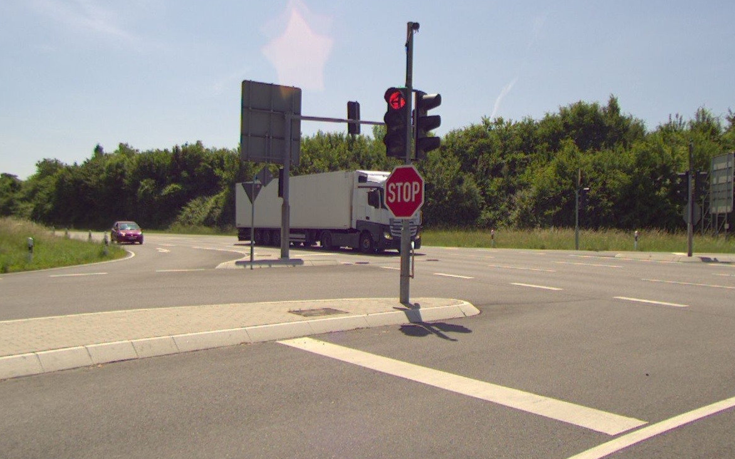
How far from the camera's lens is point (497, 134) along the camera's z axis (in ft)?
203

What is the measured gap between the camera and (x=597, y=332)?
8.68 metres

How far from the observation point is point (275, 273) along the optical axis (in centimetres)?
1640

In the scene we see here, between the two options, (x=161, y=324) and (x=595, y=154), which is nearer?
(x=161, y=324)

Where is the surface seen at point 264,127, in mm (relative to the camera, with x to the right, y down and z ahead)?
(-4071, -3868, 24016)

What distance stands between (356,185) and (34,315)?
2293 cm

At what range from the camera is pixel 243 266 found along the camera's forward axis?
740 inches

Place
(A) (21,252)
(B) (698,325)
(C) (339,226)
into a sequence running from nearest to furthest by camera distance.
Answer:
(B) (698,325) → (A) (21,252) → (C) (339,226)

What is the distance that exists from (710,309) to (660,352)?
4.60 m

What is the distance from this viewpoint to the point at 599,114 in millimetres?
59234

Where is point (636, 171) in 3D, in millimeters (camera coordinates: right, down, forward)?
(21330, -4447, 50491)

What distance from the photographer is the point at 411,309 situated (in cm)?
997

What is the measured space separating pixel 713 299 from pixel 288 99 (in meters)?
16.8

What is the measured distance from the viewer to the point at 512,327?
8.82 meters

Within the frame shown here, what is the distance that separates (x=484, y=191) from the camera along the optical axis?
57.5 metres

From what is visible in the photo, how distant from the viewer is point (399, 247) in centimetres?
3090

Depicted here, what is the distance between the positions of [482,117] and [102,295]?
5640 centimetres

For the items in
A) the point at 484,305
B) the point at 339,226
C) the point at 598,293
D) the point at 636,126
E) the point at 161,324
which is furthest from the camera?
the point at 636,126

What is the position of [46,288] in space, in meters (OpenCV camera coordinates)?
(-6.64, 1.18, 12.37)

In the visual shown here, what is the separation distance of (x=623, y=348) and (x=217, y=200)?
225 feet

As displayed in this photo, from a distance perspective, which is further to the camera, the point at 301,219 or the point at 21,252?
the point at 301,219

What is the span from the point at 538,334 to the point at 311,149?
57651 millimetres

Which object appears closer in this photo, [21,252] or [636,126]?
[21,252]
